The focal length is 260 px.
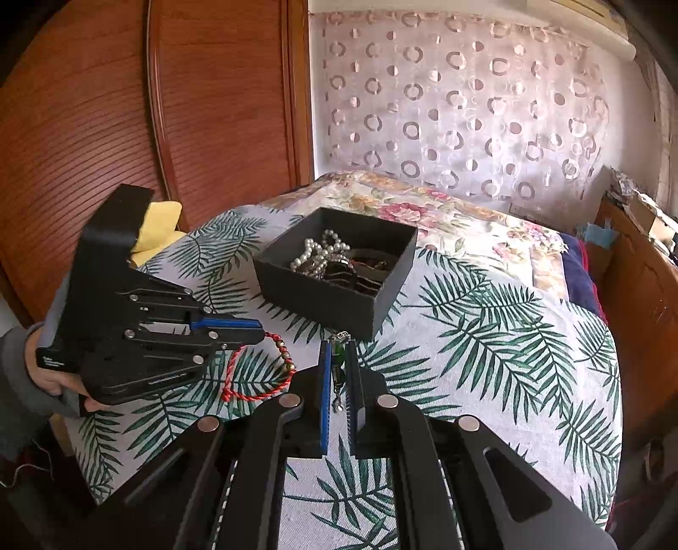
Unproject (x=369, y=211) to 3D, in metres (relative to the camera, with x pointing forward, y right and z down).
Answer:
(1.075, 0.136, -0.314)

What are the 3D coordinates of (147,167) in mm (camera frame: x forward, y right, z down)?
(661, -662, -411)

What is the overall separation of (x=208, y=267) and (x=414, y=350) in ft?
0.935

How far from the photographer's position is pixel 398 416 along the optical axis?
0.227 ft

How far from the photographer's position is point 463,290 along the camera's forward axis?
275 mm

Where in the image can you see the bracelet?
[258,392]

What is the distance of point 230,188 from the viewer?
1.020 meters

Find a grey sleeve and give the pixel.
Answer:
[15, 384]

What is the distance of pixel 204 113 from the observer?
2.439ft

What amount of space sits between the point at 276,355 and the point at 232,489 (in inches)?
7.33

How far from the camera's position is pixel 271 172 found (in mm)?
1200

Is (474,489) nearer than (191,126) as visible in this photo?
Yes

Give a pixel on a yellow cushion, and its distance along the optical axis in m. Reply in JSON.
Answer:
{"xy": [156, 224], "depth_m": 0.546}

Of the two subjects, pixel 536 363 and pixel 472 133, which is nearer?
pixel 536 363

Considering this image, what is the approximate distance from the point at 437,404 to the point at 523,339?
0.126 meters

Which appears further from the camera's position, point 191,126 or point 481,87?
point 481,87

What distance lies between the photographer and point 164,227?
57.3 cm

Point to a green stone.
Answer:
[339, 351]

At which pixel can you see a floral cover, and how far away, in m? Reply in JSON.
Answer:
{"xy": [445, 211], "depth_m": 1.107}

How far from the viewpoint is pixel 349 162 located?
2098mm

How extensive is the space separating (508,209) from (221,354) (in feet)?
6.879

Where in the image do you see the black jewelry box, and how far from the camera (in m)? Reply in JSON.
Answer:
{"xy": [314, 302], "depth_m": 0.231}

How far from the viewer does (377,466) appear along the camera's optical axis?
0.480 feet
